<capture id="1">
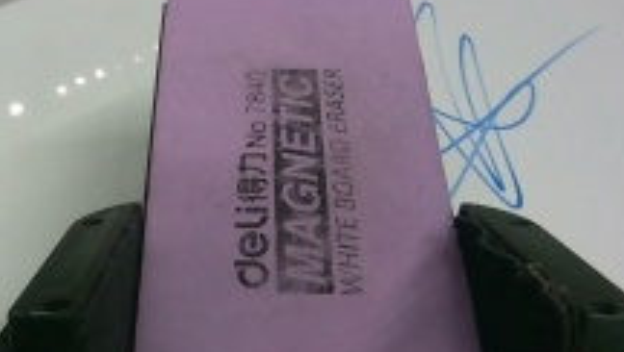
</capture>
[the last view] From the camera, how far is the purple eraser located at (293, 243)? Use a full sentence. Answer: The image puts the purple eraser located at (293, 243) at a depth of 8.8 cm.
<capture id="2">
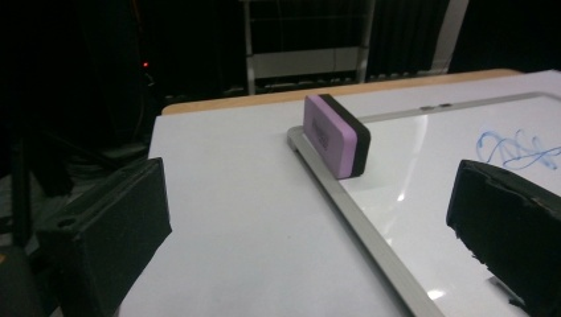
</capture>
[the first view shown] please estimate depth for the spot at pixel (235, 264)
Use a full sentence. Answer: The depth at the spot at pixel (235, 264) is 8.5 cm.
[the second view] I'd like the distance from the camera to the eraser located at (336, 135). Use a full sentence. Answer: From where the picture was taken, the eraser located at (336, 135) is about 26.8 cm away.
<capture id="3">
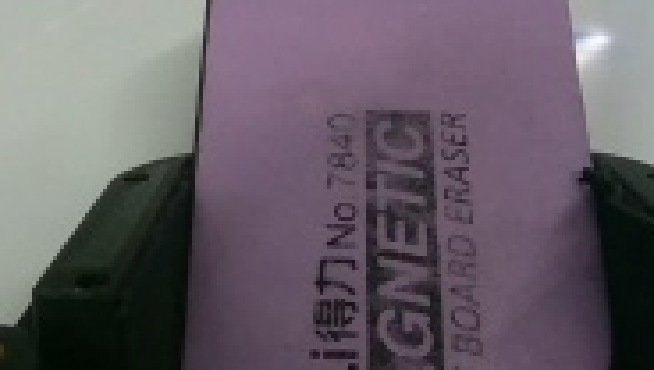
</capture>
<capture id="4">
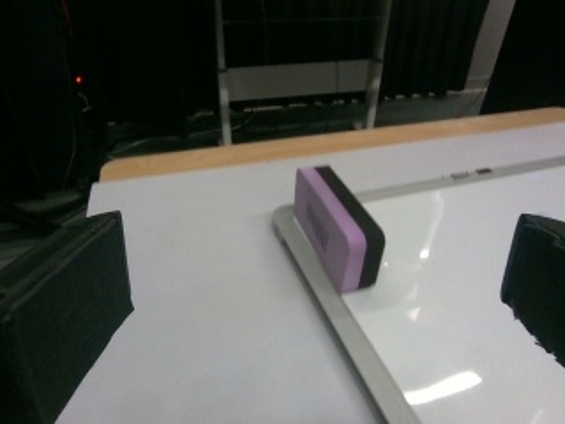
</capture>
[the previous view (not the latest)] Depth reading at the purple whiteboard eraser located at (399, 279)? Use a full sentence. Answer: The purple whiteboard eraser located at (399, 279) sits 8.3 cm from the camera.
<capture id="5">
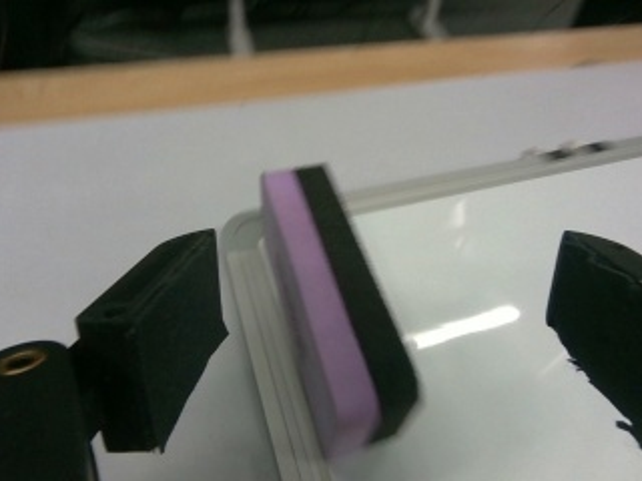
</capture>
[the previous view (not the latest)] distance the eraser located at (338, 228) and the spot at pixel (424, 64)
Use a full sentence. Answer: The estimated distance from the spot at pixel (424, 64) to the eraser located at (338, 228) is 251.6 cm.
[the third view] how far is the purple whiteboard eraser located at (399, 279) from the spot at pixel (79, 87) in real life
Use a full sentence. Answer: The distance separating the spot at pixel (79, 87) and the purple whiteboard eraser located at (399, 279) is roughly 8.4 cm.
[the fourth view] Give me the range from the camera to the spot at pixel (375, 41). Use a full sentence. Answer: The distance from the camera to the spot at pixel (375, 41) is 181.3 cm.
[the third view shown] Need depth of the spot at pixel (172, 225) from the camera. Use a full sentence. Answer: Seen from the camera, the spot at pixel (172, 225) lies at a depth of 8.0 cm.
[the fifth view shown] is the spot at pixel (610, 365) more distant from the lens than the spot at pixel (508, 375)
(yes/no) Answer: No
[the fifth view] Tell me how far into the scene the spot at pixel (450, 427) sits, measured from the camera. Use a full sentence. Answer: The depth at the spot at pixel (450, 427) is 16.9 cm.
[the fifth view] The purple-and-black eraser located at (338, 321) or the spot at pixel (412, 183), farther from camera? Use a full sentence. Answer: Ranking the purple-and-black eraser located at (338, 321) and the spot at pixel (412, 183) by depth, the farther comes out as the spot at pixel (412, 183).
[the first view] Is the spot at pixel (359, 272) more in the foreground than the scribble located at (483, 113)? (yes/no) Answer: Yes
